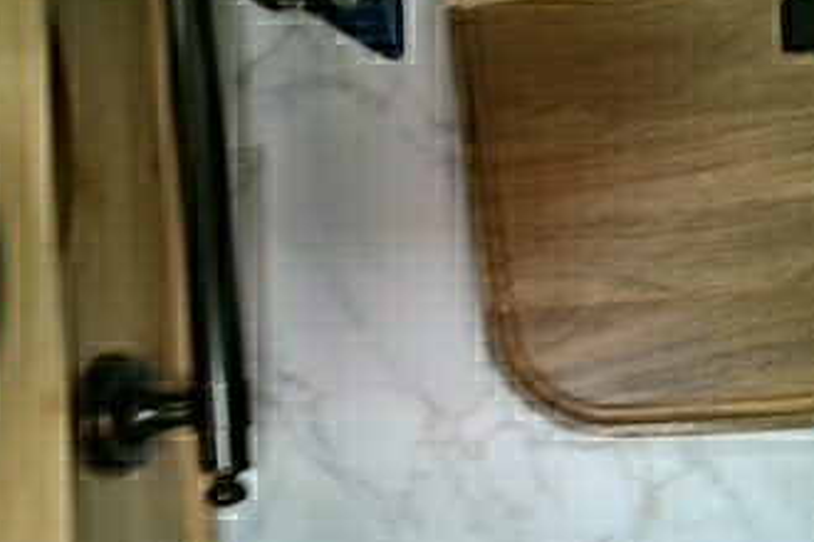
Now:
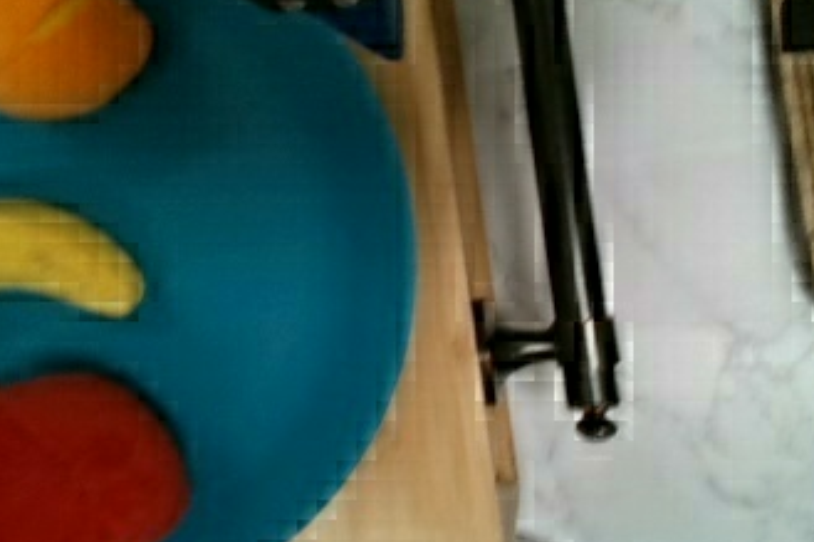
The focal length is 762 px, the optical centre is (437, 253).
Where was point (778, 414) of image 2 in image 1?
[470, 491]
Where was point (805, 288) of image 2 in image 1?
[495, 365]
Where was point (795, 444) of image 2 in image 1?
[485, 521]
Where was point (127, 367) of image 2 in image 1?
out of view
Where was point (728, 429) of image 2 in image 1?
[423, 505]
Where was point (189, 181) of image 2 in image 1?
out of view
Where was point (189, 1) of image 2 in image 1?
out of view
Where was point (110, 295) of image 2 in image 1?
out of view
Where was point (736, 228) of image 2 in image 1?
[433, 307]
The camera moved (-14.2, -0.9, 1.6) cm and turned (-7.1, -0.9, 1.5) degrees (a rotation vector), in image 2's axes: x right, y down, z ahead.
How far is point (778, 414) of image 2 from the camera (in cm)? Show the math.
In image 1: (470, 491)
Lens distortion: small
Without the rotation = (470, 491) rotated by (7.1, 0.9, -1.5) degrees = (486, 390)
Parallax in x = 486 - 778 = -292 px
Pixels from centre = 486 - 437 = 49 px
Depth = (focal length · move right - pixels from centre · move ahead) / parallax = (762 · (-14.2) - 49 · 1.6) / (-292) = (-10820.4 - 78.4) / (-292) = -10898.8 / (-292) = 37.3 cm
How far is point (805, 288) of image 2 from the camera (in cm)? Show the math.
In image 1: (495, 365)
Lens distortion: small
Without the rotation = (495, 365) rotated by (7.1, 0.9, -1.5) degrees = (508, 268)
Parallax in x = 508 - 805 = -297 px
Pixels from centre = 508 - 437 = 71 px
Depth = (focal length · move right - pixels from centre · move ahead) / parallax = (762 · (-14.2) - 71 · 1.6) / (-297) = (-10820.4 - 113.6) / (-297) = -10934 / (-297) = 36.8 cm
